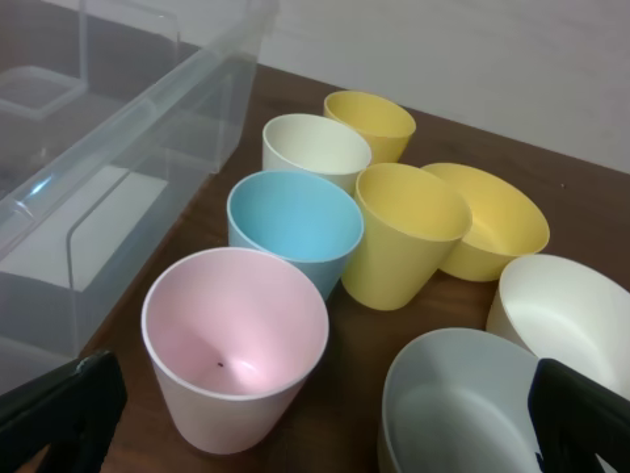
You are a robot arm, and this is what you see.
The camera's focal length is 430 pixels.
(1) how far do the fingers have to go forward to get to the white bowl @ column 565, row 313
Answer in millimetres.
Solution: 207 millimetres.
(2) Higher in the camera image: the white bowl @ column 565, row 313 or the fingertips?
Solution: The white bowl @ column 565, row 313.
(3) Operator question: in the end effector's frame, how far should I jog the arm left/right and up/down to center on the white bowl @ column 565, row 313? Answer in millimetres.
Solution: Right: 191 millimetres; down: 123 millimetres.
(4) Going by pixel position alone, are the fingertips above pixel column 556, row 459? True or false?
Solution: True.
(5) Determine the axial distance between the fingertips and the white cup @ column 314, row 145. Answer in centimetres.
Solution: 25.4 centimetres.
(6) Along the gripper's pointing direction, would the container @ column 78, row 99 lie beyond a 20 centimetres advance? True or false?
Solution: True.
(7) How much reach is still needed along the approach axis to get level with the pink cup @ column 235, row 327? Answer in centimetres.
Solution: 12.0 centimetres.
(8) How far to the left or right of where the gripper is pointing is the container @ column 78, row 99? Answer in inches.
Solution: Left: 9.4 inches.
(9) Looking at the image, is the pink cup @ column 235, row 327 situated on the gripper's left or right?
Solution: Left.
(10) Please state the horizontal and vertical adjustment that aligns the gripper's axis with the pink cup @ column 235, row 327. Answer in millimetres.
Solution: Left: 47 millimetres; down: 73 millimetres.
